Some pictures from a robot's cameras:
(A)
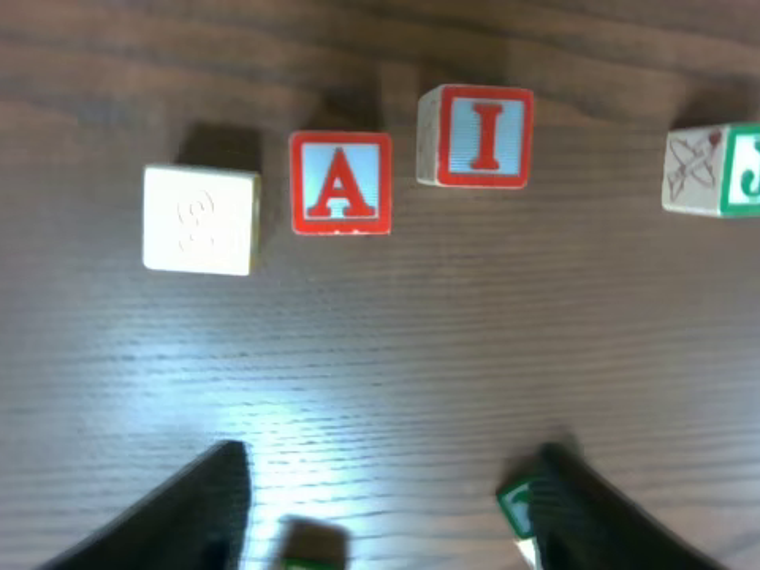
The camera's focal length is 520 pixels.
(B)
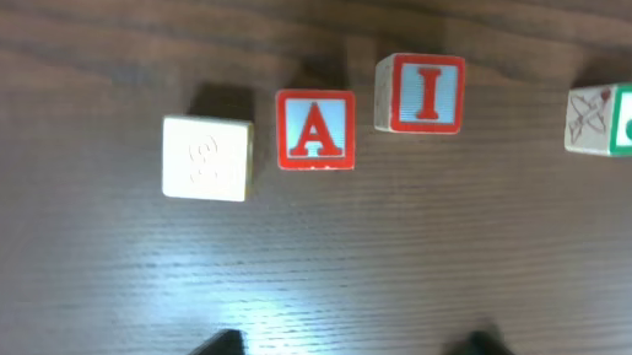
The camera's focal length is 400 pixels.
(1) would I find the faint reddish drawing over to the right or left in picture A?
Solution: right
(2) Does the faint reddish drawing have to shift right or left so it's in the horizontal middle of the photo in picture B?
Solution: left
